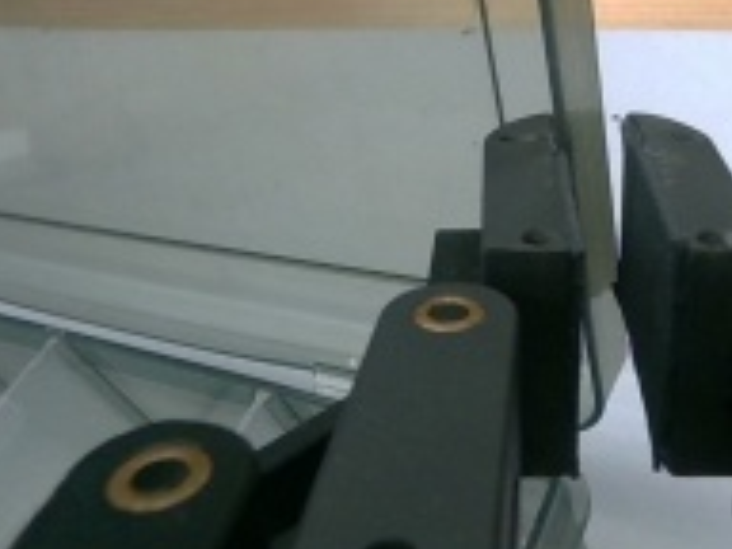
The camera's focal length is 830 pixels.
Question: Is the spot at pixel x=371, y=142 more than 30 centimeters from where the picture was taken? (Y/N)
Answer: N

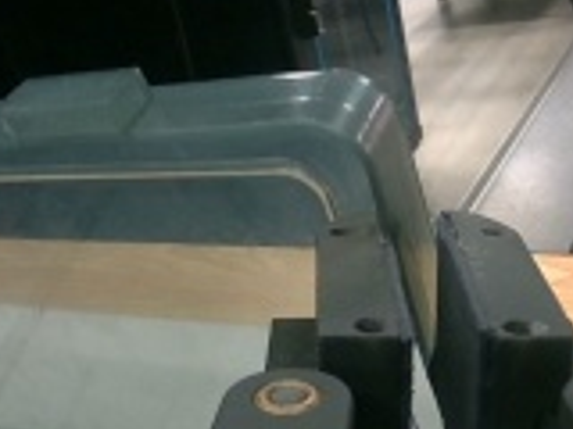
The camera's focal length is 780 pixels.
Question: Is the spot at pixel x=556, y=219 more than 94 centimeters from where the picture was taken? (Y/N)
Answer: Y

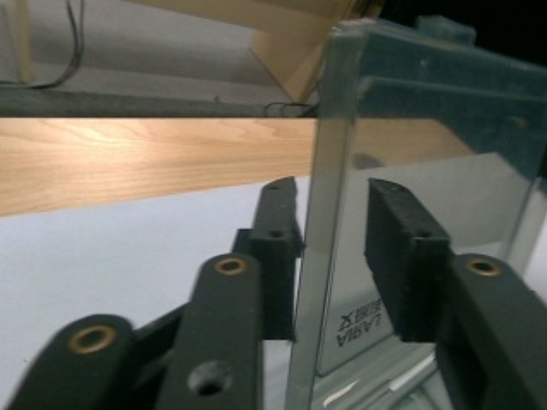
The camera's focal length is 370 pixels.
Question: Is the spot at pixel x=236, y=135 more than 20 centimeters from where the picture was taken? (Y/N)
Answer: Y

